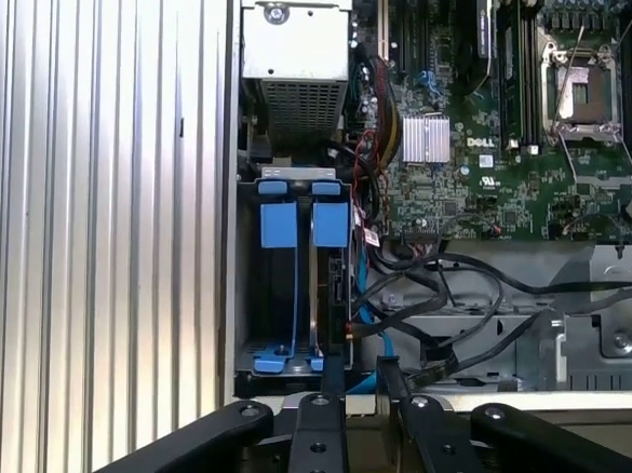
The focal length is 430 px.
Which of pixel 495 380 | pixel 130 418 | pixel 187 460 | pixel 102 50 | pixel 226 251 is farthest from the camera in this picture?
pixel 102 50

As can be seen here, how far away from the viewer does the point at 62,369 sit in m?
0.387

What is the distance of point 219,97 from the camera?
0.422 metres

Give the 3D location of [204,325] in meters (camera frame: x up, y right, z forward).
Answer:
(-0.083, -0.104, 0.399)

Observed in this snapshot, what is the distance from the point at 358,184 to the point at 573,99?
24.3 cm

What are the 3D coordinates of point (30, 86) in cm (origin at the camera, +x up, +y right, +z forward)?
(14.1, -26.8, 40.8)

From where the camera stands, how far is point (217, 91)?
42.3 centimetres

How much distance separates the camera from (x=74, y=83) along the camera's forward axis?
16.14 inches

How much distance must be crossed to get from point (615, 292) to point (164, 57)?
0.441 m

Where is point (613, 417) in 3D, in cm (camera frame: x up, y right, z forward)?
(-10.5, 17.3, 23.9)

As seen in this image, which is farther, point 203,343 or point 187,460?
point 203,343

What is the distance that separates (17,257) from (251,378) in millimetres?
286

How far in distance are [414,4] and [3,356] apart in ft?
1.642

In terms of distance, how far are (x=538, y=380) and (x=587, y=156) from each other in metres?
0.251

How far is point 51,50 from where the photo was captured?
412 mm

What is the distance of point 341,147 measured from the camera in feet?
1.042

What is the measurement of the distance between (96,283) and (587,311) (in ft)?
1.315

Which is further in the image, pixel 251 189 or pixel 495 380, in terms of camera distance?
pixel 495 380

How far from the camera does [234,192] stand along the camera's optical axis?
241 millimetres

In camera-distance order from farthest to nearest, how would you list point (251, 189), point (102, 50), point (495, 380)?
point (102, 50), point (495, 380), point (251, 189)

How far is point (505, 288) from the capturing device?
15.81 inches

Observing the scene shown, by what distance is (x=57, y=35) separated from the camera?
0.414 meters

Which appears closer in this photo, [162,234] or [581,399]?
[581,399]
